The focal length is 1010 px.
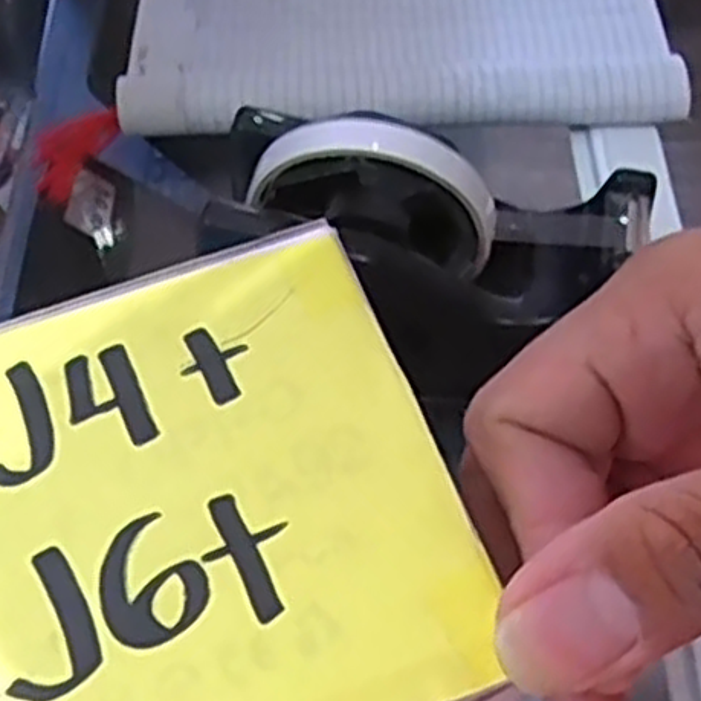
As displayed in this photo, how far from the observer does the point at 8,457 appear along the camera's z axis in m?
0.183

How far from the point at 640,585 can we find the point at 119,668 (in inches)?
3.26

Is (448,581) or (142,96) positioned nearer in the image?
(448,581)

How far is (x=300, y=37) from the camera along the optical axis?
449 mm

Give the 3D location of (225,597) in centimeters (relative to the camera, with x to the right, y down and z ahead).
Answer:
(-2.1, 4.1, 16.9)

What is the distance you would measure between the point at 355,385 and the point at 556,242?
0.168m

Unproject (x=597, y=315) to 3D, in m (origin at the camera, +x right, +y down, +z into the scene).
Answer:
(0.044, -0.006, 0.179)

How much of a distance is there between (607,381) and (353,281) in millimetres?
53

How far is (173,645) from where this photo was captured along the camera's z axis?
165 mm

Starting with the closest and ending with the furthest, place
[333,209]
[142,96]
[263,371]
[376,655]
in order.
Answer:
[376,655]
[263,371]
[333,209]
[142,96]

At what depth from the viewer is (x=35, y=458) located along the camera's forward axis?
0.599ft

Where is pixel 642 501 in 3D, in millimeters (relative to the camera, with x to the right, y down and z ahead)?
(46, 24, 161)

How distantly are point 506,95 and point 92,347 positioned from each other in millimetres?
281

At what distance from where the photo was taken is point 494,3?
0.459 meters

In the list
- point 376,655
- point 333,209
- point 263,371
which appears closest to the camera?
point 376,655

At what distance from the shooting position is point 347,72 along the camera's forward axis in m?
0.433

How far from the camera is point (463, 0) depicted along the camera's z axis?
46.2cm

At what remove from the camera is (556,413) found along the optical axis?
17.9 cm

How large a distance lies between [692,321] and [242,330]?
82 millimetres

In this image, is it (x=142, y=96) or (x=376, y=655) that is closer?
(x=376, y=655)

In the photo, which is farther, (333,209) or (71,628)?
(333,209)

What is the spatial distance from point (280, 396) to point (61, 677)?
5.9 cm

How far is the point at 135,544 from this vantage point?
174mm
